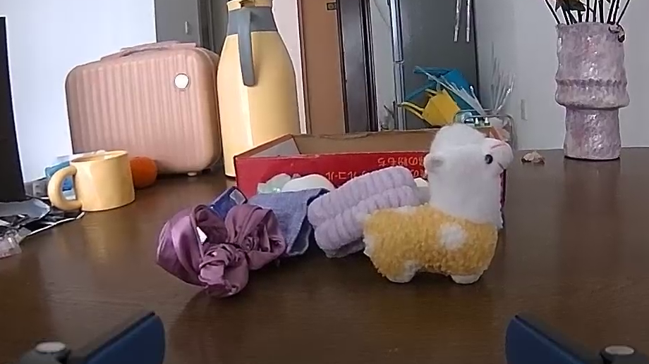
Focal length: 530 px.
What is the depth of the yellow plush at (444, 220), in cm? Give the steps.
True size ≈ 13.5 cm
Endpoints: (393, 281), (508, 146)
Size in pixels = √((508 - 393)² + (281 - 146)²) = 177 px
Distance = focal length × true size / size in pixels = 530 × 13.5 / 177 = 40.4 cm
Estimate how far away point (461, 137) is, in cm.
37.9
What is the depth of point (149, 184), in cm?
89.5
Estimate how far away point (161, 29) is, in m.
3.112
